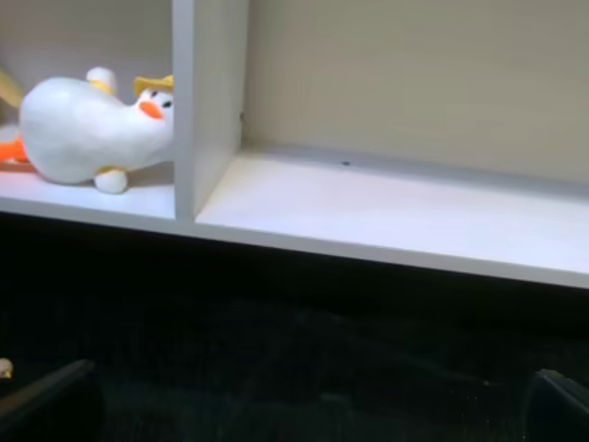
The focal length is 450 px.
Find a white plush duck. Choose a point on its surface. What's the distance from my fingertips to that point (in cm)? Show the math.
Where the fingertips would meet: pixel (316, 393), depth ≈ 9.7 cm
White plush duck: pixel (92, 137), depth ≈ 30.6 cm
Forward = object depth - fingertip depth = 30.6 - 9.7 = 20.9 cm
Right of the fingertips ≈ -15.4 cm
Down from the fingertips ≈ -10.2 cm
Distance = √(forward² + right² + down²) = √(20.9² + (-15.4)² + (-10.2)²) = 27.9 cm
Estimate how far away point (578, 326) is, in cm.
40.4
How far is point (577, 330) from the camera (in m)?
0.400
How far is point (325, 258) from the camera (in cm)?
44.1
